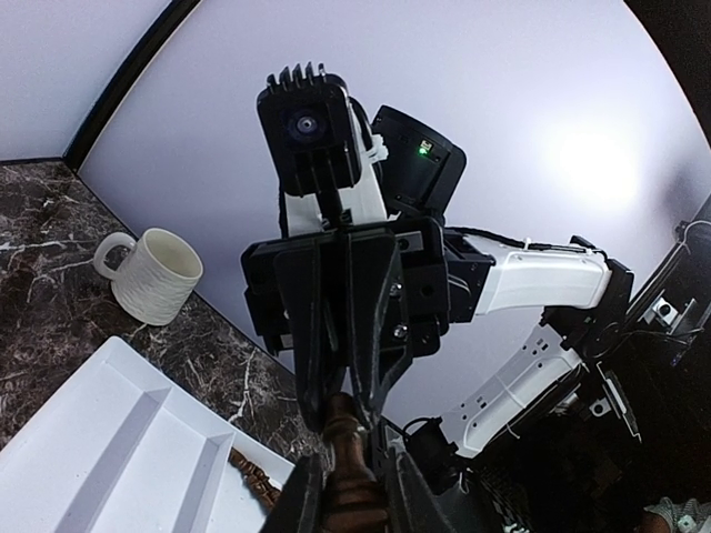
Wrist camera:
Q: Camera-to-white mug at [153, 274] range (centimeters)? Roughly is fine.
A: 40 centimeters.
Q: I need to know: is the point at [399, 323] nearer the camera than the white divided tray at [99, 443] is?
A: Yes.
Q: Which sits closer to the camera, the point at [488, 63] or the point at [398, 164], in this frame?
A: The point at [398, 164].
